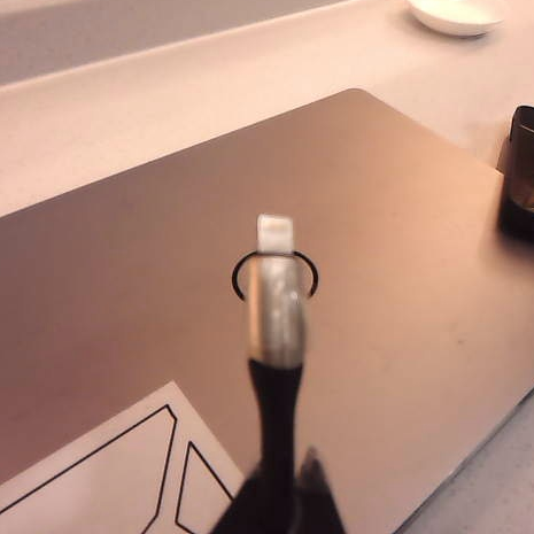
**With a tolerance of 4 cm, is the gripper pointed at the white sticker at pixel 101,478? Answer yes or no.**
no

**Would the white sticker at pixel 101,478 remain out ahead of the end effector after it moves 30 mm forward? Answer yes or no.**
yes

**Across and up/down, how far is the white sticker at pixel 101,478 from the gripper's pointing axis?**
7.1 cm left, 7.1 cm down

